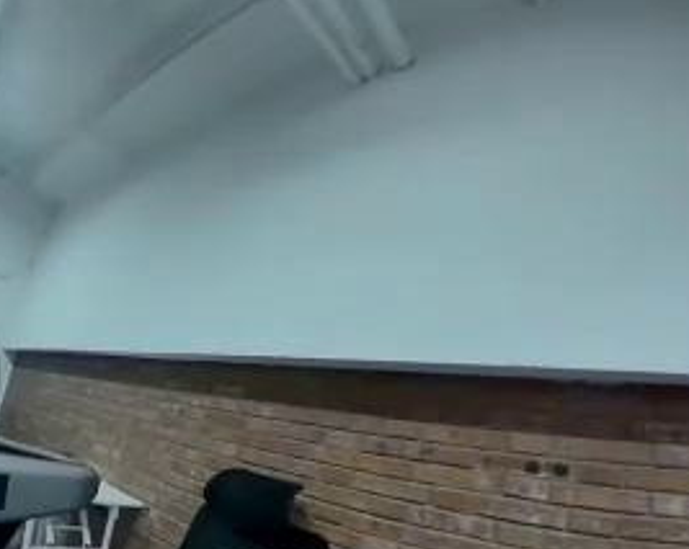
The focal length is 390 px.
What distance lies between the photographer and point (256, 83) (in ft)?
7.883

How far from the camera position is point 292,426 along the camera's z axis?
125.8 cm

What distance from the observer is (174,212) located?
2.197 meters

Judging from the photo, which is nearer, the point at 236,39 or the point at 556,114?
the point at 556,114

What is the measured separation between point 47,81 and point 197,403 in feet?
9.070

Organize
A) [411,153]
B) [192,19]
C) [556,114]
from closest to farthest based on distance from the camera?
1. [556,114]
2. [411,153]
3. [192,19]

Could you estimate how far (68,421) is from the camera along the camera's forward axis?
6.649 ft

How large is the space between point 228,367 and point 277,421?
37.8cm

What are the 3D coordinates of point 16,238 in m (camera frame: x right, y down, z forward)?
(-3.430, -0.535, 3.391)

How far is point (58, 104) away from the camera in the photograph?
2.642 meters

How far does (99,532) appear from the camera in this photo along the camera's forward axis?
124.7 centimetres

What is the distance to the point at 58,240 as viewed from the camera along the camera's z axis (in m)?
3.384

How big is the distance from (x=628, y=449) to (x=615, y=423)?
7.2cm

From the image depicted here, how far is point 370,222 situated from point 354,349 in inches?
18.41

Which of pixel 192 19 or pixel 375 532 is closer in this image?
pixel 375 532

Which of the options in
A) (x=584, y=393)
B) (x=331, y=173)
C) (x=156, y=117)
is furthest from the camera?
(x=156, y=117)

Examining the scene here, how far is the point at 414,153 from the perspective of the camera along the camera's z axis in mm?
1451

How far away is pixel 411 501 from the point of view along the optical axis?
95.5cm

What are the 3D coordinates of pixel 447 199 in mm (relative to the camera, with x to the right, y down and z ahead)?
(332, -247, 1264)

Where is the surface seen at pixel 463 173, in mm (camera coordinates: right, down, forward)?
(392, -340, 1289)

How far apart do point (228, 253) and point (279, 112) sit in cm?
94.0

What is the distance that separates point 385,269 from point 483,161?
1.617 feet

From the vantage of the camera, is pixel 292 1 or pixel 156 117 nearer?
pixel 292 1
